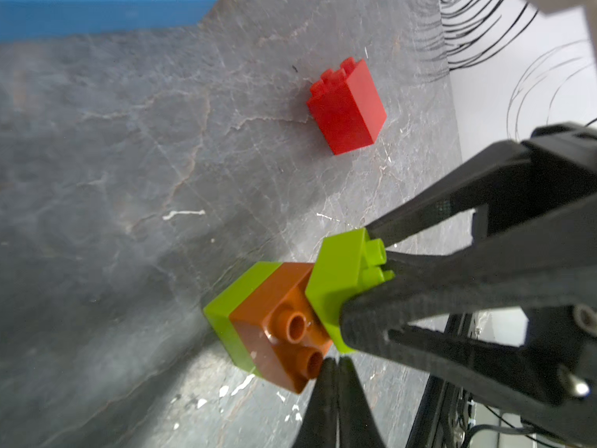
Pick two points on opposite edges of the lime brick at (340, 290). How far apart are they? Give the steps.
Real size: about 3.5 cm
Edges: (323, 324), (369, 238)
Size in the image = sqrt((369 - 323)^2 + (324 - 238)^2) = 98 px
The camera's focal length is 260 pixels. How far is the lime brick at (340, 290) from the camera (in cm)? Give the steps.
Depth = focal length * real size / size in the image = 260 * 3.5 / 98 = 9.3 cm
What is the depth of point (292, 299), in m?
0.093
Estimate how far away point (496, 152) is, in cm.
10.5
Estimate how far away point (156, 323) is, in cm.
9.2
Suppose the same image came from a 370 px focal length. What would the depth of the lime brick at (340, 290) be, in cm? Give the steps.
Depth = focal length * real size / size in the image = 370 * 3.5 / 98 = 13.2 cm
